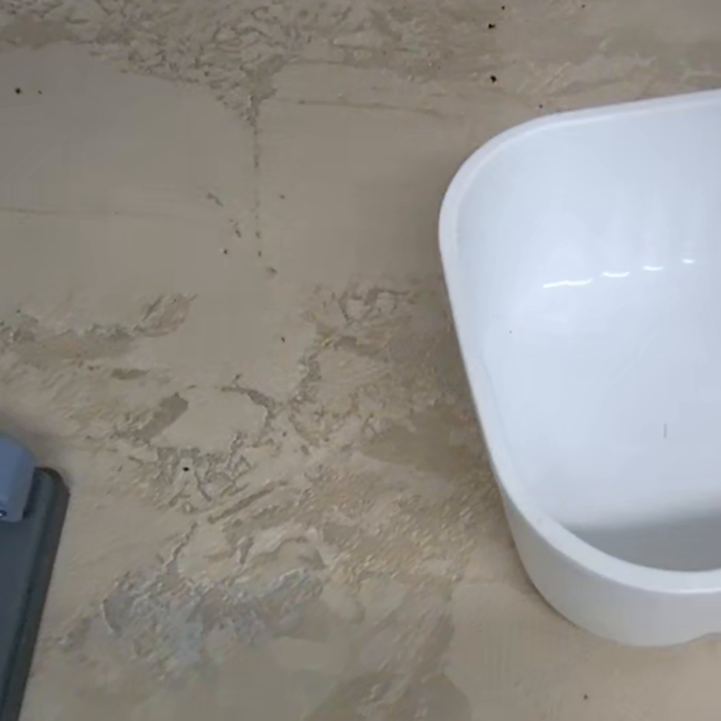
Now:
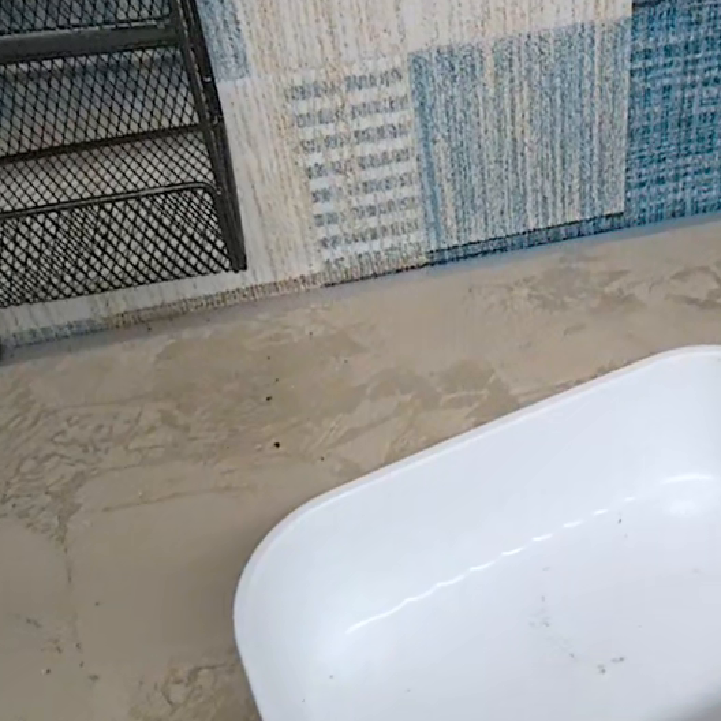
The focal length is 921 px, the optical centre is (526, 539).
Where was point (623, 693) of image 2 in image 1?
out of view
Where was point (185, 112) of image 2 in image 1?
out of view
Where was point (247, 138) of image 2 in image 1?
out of view
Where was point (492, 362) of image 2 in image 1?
out of view
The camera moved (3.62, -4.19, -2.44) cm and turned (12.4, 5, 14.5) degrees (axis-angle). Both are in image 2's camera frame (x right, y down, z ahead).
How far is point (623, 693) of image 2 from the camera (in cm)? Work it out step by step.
In image 1: out of view, so can't triangulate
Depth ~ 35.0 cm
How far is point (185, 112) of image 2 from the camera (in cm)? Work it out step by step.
In image 1: out of view, so can't triangulate
Depth ~ 49.1 cm
